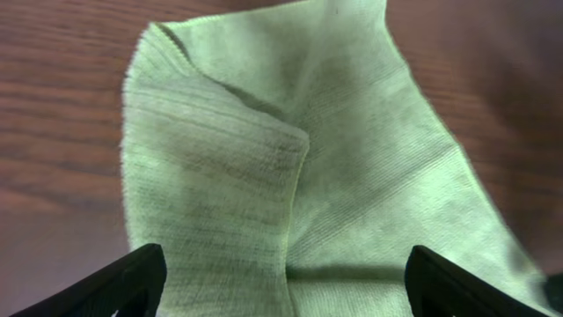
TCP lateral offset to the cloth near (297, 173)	0.01 m right
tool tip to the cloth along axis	0.09 m
